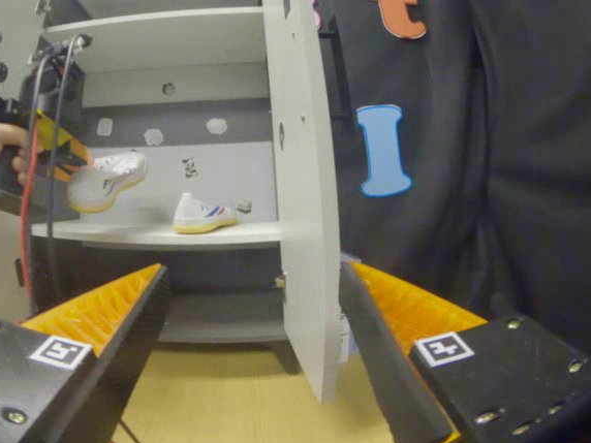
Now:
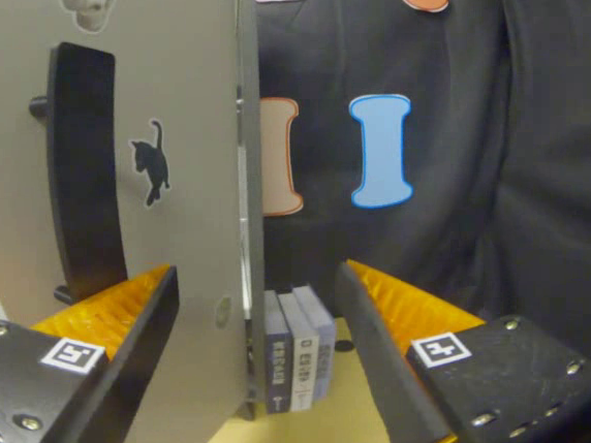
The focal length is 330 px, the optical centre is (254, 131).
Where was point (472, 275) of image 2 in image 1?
[479, 259]
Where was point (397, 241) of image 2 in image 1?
[404, 225]
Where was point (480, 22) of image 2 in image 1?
[455, 43]
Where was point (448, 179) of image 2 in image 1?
[441, 170]
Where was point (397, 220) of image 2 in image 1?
[402, 205]
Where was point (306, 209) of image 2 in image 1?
hidden
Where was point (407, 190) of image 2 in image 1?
[407, 181]
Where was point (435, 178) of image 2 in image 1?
[430, 170]
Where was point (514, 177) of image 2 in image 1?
[499, 166]
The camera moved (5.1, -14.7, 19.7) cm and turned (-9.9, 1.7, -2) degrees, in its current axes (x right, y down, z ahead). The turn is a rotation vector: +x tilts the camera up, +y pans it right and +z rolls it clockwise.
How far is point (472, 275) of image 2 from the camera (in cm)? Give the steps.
In image 1: (479, 259)
Lens distortion: too large to triangulate
Depth by eye ≈ 81.1 cm
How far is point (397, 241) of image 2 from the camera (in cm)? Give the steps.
In image 1: (404, 225)
Lens distortion: too large to triangulate
Depth by eye ≈ 78.5 cm
